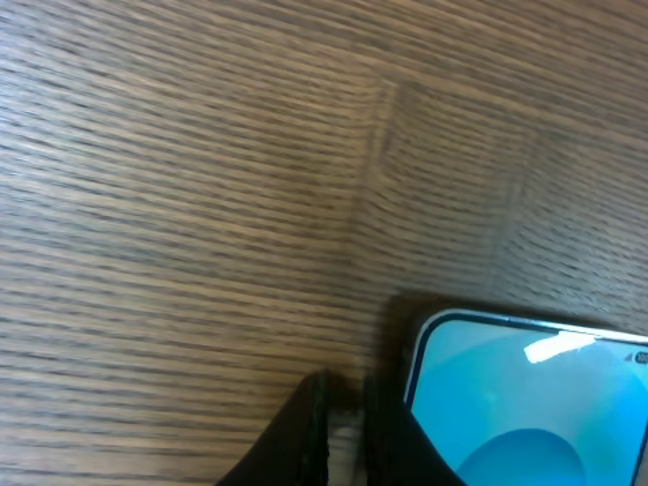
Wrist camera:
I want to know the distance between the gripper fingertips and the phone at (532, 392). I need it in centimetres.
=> 4.6
